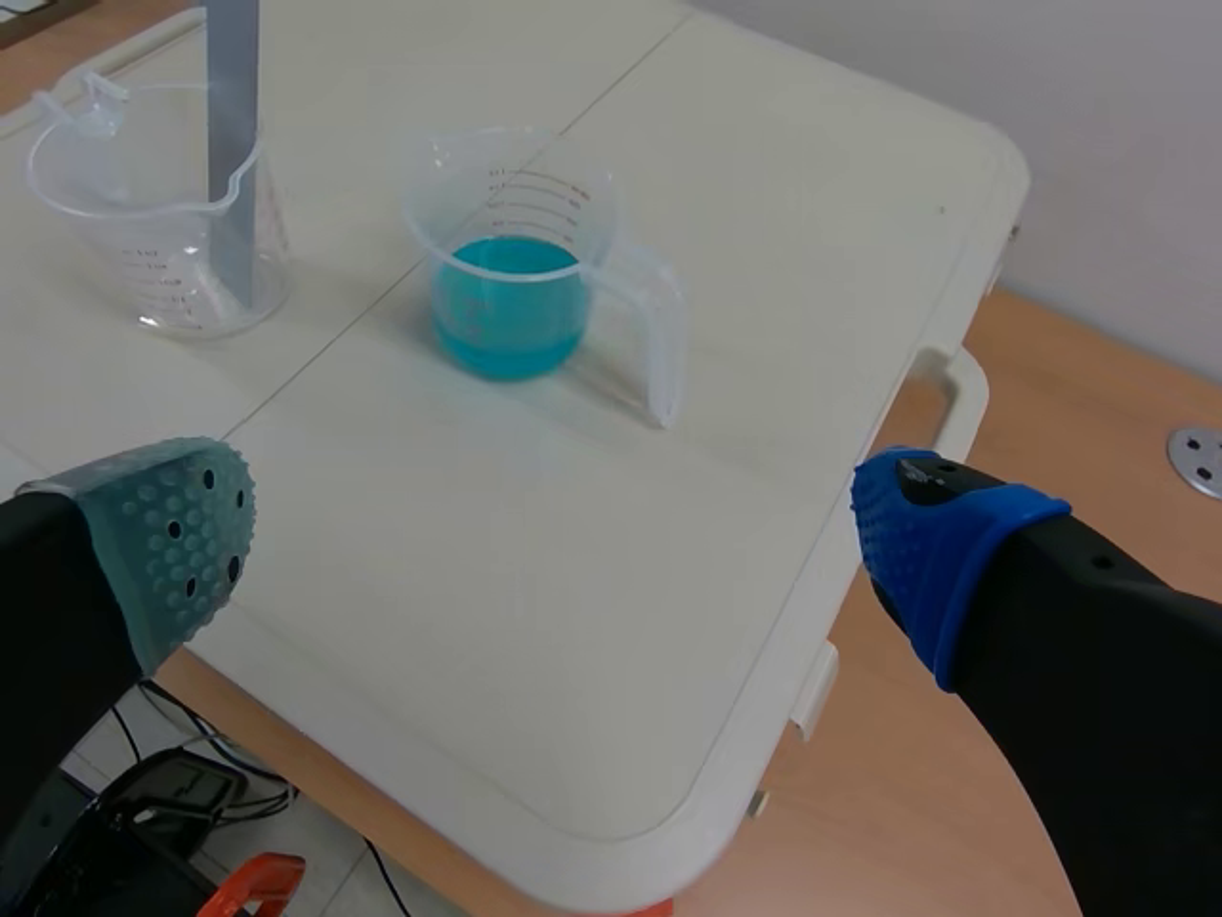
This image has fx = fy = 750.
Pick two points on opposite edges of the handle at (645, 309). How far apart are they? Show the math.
Physical span ~ 7.1 cm
Edge pixels: (616, 249), (683, 385)
Span in the image = sqrt((683 - 616)**2 + (385 - 249)**2) = 152 px
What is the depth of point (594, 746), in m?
0.28
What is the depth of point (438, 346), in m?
0.37
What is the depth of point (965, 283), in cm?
42.3
